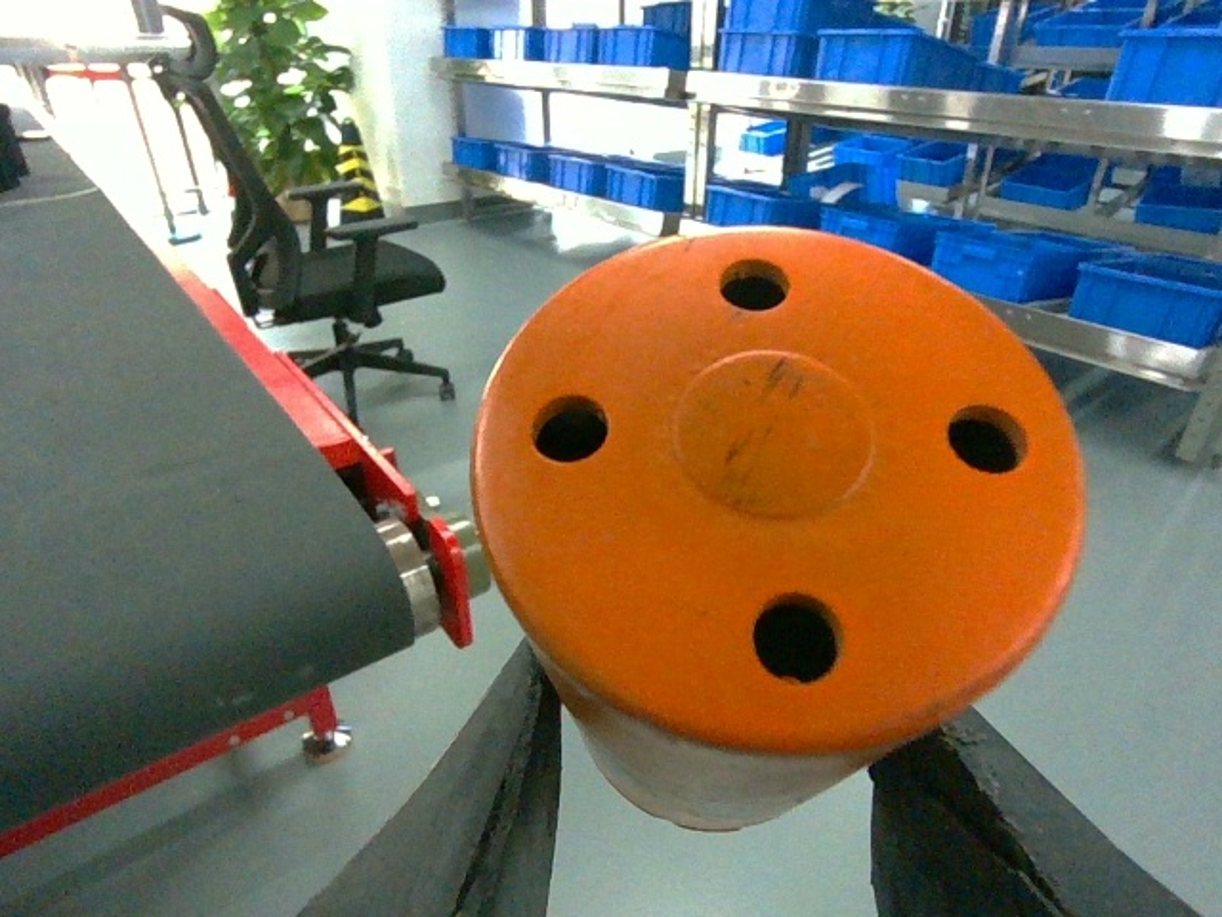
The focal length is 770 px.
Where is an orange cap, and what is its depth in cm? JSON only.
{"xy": [774, 499], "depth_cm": 6.3}
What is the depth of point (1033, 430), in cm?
6.3
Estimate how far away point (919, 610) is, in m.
0.062
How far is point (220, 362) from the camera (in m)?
0.734
